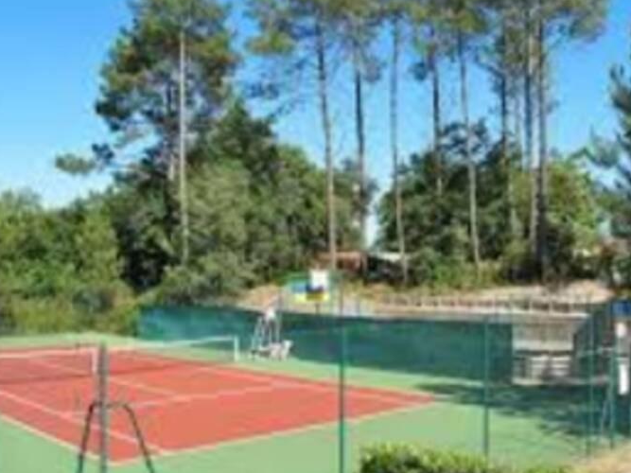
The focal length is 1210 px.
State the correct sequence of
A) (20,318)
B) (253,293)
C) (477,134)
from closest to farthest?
(20,318)
(253,293)
(477,134)

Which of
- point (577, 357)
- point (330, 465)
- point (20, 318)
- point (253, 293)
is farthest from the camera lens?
point (253, 293)

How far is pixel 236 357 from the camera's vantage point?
31.0m

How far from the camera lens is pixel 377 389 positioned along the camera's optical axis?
84.4 feet

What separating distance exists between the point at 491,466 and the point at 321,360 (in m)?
20.2

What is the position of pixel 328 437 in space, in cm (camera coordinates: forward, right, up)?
(1928, 21, -321)

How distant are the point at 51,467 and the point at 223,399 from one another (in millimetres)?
8204

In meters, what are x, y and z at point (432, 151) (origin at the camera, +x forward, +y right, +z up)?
(58.72, 5.70, 4.12)

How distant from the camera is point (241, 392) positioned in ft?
83.6

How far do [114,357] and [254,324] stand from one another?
12.7 feet

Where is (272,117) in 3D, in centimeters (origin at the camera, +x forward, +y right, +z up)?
(5928, -210, 585)

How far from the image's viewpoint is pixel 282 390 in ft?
84.6

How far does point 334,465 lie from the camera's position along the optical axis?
16.3 meters

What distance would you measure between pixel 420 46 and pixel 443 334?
30.7 meters

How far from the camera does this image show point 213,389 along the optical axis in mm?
26034

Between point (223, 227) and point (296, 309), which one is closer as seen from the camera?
point (296, 309)

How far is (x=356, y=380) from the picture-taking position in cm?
2716

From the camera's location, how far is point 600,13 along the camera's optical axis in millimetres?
48538

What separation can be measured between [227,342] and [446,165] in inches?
1089

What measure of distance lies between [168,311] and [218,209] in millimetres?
13985

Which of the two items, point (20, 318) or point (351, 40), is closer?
point (20, 318)

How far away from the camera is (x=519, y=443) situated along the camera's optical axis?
58.6 ft

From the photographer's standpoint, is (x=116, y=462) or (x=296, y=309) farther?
(x=296, y=309)
